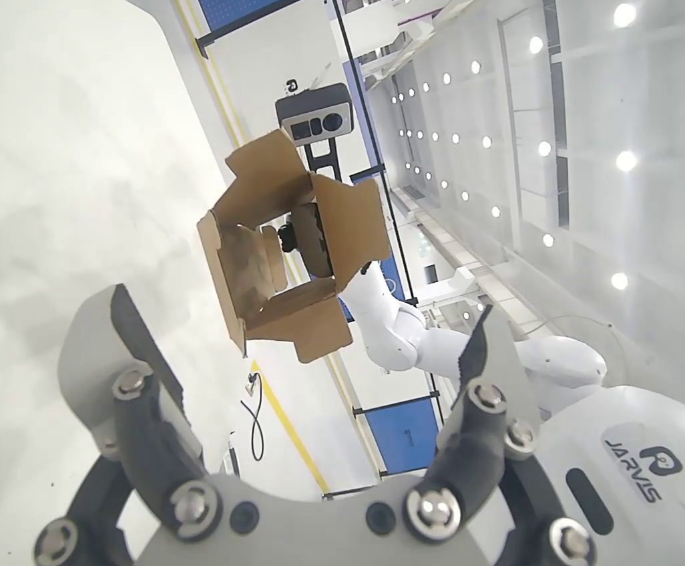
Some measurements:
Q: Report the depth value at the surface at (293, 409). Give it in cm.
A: approx. 231.9 centimeters
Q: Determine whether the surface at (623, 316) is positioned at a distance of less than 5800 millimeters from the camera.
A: yes
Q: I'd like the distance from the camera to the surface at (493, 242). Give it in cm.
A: approx. 651.0 centimeters
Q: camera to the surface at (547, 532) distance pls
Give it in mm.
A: approx. 64 millimeters
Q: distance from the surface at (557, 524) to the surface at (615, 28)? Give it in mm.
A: approx. 4834 millimeters
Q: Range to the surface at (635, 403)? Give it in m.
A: approx. 0.382 meters
